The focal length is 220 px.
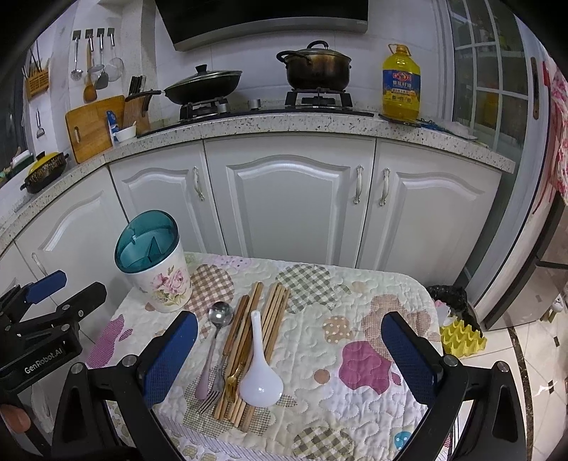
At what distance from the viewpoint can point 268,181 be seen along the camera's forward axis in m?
0.568

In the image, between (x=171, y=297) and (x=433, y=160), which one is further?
(x=433, y=160)

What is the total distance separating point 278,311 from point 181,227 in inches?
22.07

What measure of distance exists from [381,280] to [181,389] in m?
0.378

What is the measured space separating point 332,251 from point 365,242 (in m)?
0.111

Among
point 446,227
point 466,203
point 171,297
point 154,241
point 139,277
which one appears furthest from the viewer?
point 446,227

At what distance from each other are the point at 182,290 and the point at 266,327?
0.512ft

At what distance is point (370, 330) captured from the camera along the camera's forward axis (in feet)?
0.990

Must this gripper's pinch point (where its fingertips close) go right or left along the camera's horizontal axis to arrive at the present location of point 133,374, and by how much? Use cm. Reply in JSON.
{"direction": "left", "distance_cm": 5.8}

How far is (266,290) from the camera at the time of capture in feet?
1.233

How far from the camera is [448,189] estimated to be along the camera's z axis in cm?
47.6

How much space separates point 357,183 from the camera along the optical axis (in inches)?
20.44

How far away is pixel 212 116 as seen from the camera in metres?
0.546

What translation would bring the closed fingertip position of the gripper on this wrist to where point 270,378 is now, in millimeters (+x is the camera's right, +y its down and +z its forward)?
(-21, 123, 113)

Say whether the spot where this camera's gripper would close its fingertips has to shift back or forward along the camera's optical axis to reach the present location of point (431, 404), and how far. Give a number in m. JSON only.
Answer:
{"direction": "back", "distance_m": 0.078}

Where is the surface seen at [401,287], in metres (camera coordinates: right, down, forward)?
(0.214, 0.066, 0.362)

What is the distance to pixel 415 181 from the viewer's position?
49.0cm

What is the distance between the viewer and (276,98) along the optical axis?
862 millimetres

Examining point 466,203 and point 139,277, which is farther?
point 466,203

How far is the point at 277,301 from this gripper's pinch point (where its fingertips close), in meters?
0.227

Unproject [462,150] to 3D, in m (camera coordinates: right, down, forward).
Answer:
(0.445, -0.258, 0.374)

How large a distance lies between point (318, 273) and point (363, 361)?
0.183 meters

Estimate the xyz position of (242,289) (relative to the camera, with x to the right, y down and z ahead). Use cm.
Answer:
(-7.8, 6.8, 38.0)

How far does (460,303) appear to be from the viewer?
593 mm

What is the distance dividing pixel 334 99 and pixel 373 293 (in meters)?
0.663

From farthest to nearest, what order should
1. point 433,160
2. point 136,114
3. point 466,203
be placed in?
point 136,114, point 466,203, point 433,160

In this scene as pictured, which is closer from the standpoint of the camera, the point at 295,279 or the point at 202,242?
the point at 295,279
